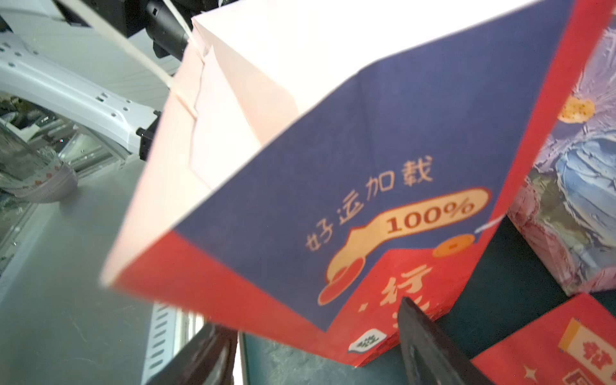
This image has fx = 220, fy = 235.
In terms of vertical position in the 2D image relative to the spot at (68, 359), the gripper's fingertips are further up.
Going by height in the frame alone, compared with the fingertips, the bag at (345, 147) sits higher.
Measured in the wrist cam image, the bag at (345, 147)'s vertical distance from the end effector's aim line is 71 mm up.
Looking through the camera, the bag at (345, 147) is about 56 mm away.
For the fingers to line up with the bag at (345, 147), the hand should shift 7 mm to the right.
